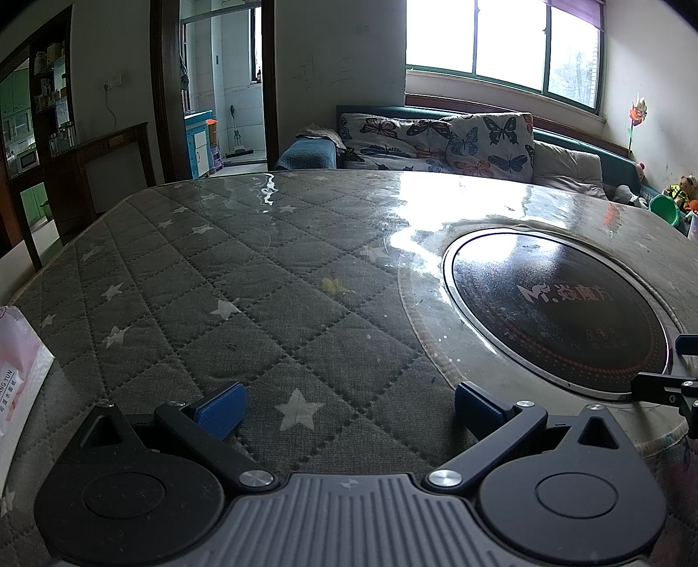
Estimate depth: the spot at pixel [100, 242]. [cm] 31.7 centimeters
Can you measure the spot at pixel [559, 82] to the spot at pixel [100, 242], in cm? 346.0 centimeters
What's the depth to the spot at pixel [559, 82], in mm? 1987 millimeters
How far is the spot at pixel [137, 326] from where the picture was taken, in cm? 19.9 centimeters
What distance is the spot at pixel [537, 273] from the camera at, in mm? 275 millimeters
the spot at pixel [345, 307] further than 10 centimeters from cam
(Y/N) Y
